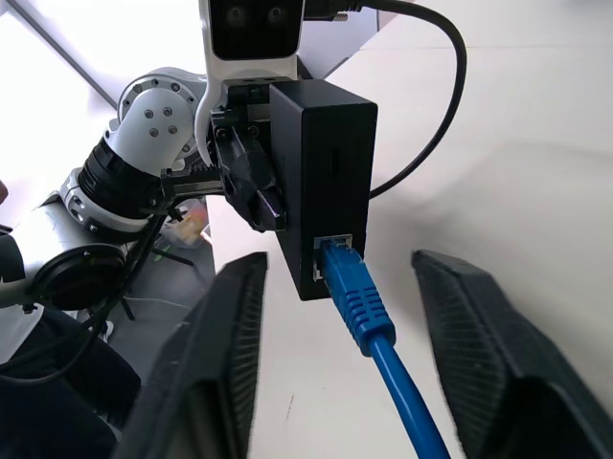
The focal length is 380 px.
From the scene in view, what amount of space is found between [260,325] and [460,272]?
46 millimetres

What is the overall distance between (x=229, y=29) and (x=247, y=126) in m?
0.039

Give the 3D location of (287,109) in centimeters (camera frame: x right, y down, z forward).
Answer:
(-0.4, -3.7, 11.6)

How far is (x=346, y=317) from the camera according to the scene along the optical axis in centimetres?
10.2

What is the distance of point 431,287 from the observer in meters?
0.093

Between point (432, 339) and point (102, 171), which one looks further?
point (102, 171)

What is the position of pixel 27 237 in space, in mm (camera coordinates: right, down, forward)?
(-187, 5, 256)

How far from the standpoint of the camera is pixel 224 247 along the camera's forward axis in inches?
17.14

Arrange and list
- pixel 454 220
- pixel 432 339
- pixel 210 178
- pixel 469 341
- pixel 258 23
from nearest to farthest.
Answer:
1. pixel 469 341
2. pixel 432 339
3. pixel 258 23
4. pixel 210 178
5. pixel 454 220

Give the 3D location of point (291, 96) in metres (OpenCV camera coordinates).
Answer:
(-0.003, -0.042, 0.118)

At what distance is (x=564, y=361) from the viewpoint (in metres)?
0.060

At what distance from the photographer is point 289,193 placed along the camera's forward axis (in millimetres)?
125

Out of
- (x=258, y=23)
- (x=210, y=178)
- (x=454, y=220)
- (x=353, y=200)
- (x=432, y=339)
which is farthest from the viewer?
(x=454, y=220)

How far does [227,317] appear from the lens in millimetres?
69

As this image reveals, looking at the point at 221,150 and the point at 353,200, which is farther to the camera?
the point at 221,150

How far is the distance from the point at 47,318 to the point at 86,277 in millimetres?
775

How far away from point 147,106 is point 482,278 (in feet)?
0.728

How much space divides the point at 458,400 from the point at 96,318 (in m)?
0.304

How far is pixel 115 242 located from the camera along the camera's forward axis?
0.277m

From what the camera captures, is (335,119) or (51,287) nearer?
(335,119)

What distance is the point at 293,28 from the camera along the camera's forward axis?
16.1 centimetres

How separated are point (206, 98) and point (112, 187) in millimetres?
117

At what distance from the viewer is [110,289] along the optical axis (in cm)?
28.2
